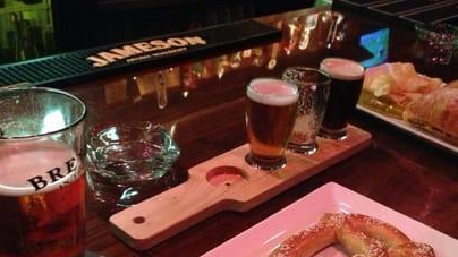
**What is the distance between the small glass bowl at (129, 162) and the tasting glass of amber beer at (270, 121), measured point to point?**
About 16cm, straight-line.

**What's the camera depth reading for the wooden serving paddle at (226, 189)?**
It's about 92cm away.

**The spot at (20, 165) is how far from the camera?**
74cm or so.

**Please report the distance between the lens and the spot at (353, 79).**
Roughly 104cm.

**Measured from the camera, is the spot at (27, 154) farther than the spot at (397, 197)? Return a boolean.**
false

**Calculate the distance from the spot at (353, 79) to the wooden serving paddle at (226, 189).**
Around 23cm.

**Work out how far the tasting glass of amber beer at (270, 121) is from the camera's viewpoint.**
Estimated at 95cm.

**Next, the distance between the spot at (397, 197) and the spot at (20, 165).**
Straight line: 42cm.

